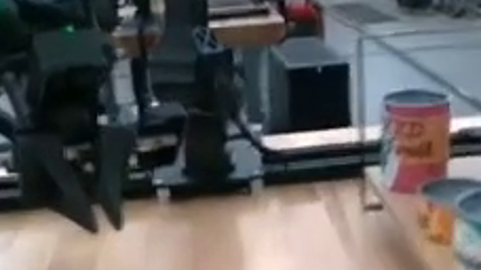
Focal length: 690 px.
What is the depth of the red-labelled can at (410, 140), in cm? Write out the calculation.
Physical span ~ 6.0 cm
Opposite edges: (380, 139), (448, 143)
Apparent span = sqrt((448 - 380)**2 + (143 - 139)**2) = 68 px
Depth = focal length * physical span / apparent span = 690 * 6.0 / 68 = 60.9 cm
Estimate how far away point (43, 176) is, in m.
0.492
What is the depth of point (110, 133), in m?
0.504
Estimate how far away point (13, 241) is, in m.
0.720
